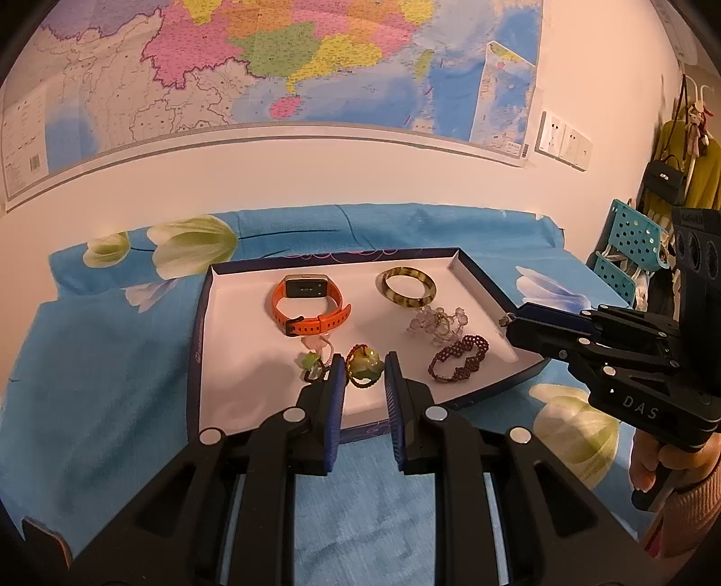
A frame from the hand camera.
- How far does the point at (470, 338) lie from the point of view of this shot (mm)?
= 246
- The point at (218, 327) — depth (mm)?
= 226
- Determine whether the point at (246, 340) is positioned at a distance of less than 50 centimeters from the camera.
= Yes.
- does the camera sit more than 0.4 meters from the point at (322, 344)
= No.
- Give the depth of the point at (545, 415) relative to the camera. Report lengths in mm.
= 189
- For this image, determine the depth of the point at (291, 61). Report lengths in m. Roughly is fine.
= 0.23
